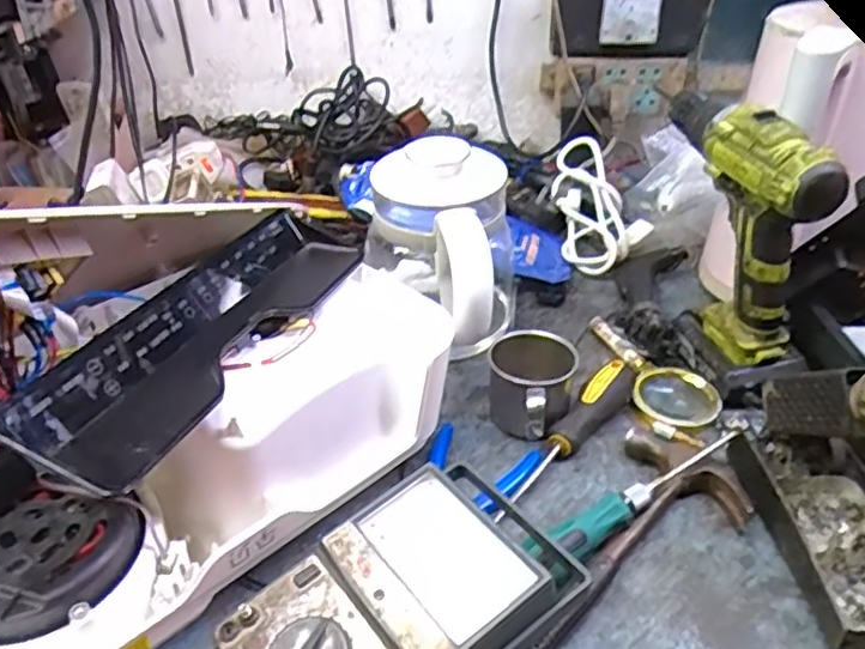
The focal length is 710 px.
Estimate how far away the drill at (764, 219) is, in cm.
59.9
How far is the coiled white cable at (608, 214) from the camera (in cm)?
82.0
